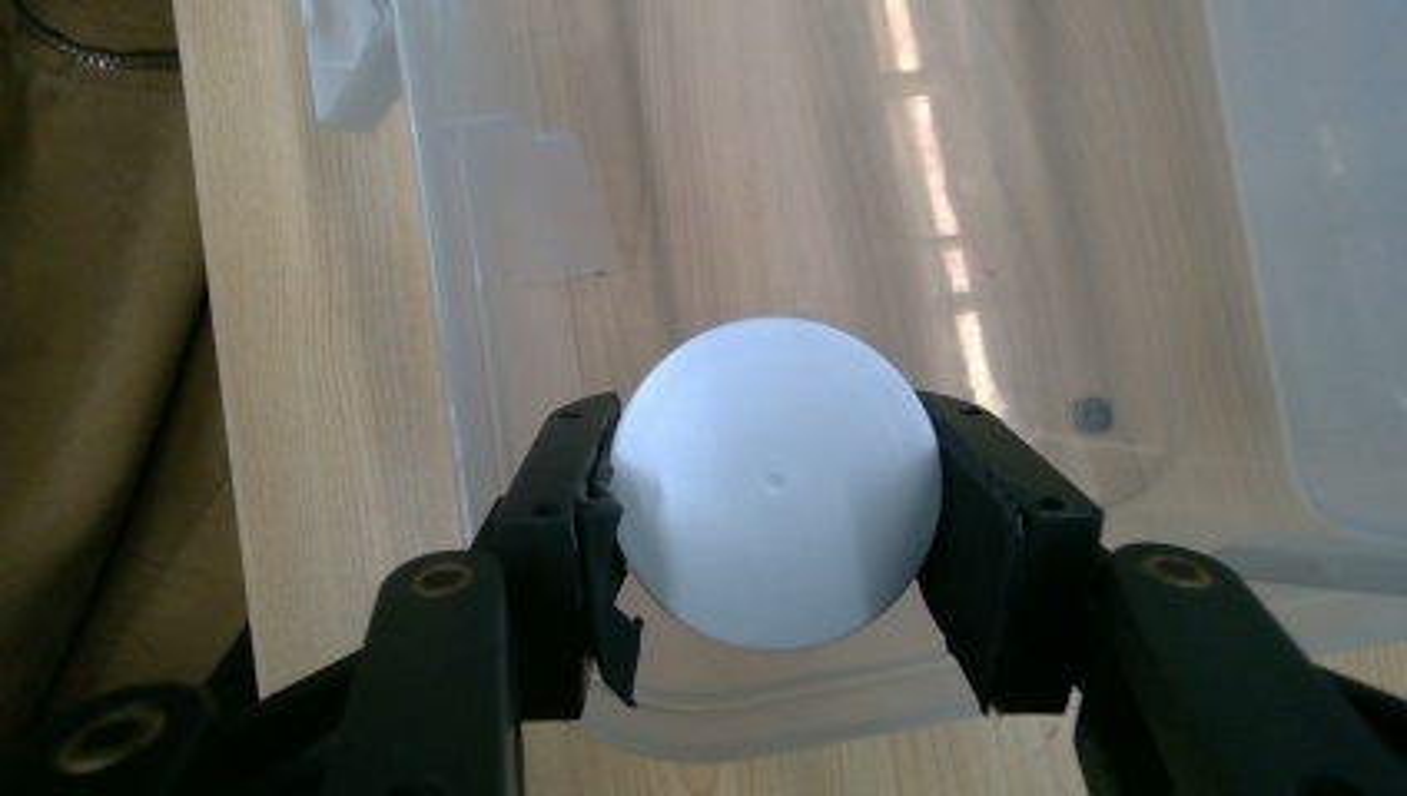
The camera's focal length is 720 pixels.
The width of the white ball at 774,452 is 0.040 meters.
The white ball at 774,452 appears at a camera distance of 0.086 meters.
